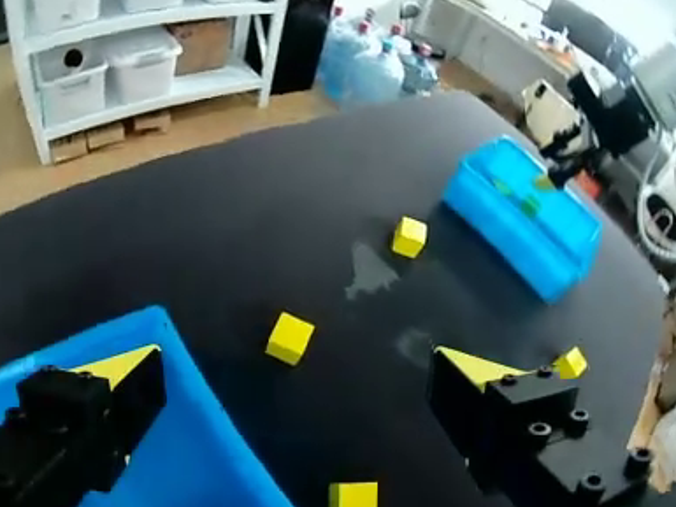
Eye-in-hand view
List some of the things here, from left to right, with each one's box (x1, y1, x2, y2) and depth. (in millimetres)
- white plastic storage box: [35, 42, 107, 126]; 1131 mm
- white metal shelf: [42, 63, 262, 140]; 1660 mm
- white plastic storage box: [100, 26, 183, 104]; 1274 mm
- cardboard box: [167, 19, 232, 75]; 1524 mm
- yellow cube: [267, 312, 314, 365]; 293 mm
- yellow cube: [392, 216, 427, 258]; 399 mm
- blue plastic bin: [442, 137, 602, 303]; 492 mm
- yellow cube: [553, 346, 588, 379]; 313 mm

